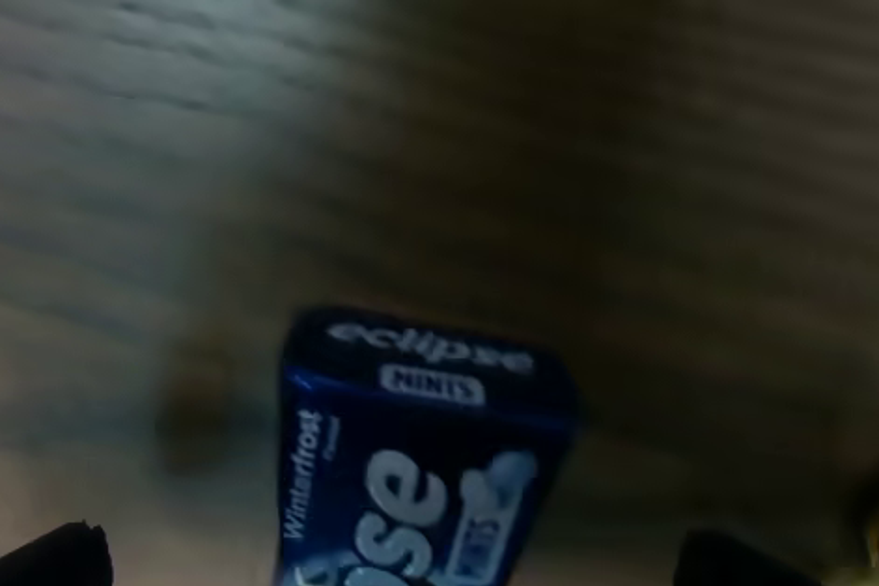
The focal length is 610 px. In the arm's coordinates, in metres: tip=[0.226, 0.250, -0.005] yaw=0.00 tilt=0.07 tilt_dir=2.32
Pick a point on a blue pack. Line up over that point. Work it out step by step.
Blue pack: pixel (413, 504)
Going straight down, the gripper lands at: (401, 529)
Gap right in the image: about 0.002 m
Gap up in the image: about 0.015 m
Image right, in the arm's axes = (cos(yaw), sin(yaw)) = (cos(0.00), sin(0.00)) = (1.000, 0.000)
Image up, in the arm's axes = (-sin(yaw), cos(yaw)) = (0.000, 1.000)
Move = gap right * image right + gap up * image up = 0.002 * (1.000, 0.000) + 0.015 * (0.000, 1.000) = (0.002, 0.015) m
Goal = tip + move = (0.226, 0.250) + (0.002, 0.015) = (0.228, 0.265) m
Distance to move = sqrt(0.002^2 + 0.015^2) = 0.015 m
Lined up before moving (within 0.02 m)? 0.015 < 0.02, so yes
